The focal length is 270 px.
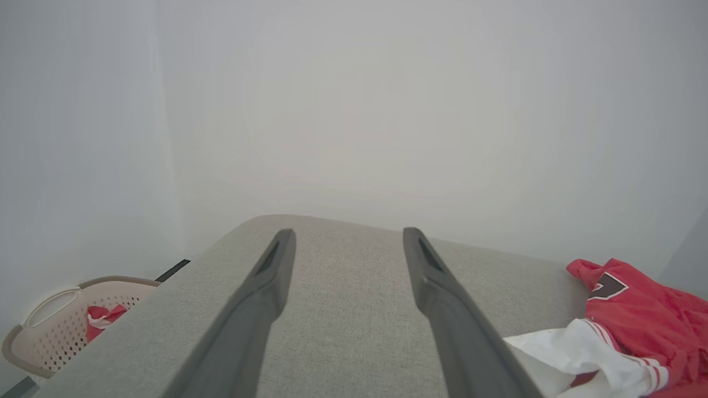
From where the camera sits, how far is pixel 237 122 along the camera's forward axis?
659 mm

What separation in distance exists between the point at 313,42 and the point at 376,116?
20.0cm

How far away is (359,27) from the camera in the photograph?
1.768ft

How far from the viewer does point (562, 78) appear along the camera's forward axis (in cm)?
52.9

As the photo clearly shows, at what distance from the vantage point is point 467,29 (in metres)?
0.517

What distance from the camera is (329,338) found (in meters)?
0.273

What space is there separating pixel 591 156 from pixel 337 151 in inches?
22.15

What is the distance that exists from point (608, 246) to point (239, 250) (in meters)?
0.830

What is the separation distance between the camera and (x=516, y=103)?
556 millimetres

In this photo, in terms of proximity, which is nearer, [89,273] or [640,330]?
[640,330]

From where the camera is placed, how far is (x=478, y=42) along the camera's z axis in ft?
1.713

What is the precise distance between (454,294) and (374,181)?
1.940ft

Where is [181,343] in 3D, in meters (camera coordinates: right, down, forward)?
(-0.164, 0.146, 0.256)

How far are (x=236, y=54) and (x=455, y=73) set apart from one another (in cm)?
47.4

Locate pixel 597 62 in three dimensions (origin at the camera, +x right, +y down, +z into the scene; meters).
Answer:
(0.482, -0.257, 0.509)

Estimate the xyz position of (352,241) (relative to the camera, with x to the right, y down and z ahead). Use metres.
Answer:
(0.000, 0.078, 0.432)

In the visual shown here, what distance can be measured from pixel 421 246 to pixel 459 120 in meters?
0.562

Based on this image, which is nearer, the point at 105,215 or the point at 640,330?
the point at 640,330

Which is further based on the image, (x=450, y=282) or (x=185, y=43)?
(x=185, y=43)

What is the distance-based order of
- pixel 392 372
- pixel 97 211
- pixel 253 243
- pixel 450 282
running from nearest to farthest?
pixel 450 282 < pixel 392 372 < pixel 253 243 < pixel 97 211

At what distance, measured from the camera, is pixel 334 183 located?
2.225 feet

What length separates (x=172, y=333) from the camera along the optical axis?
266mm

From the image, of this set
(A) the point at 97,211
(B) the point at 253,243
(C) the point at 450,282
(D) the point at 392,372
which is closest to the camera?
(C) the point at 450,282
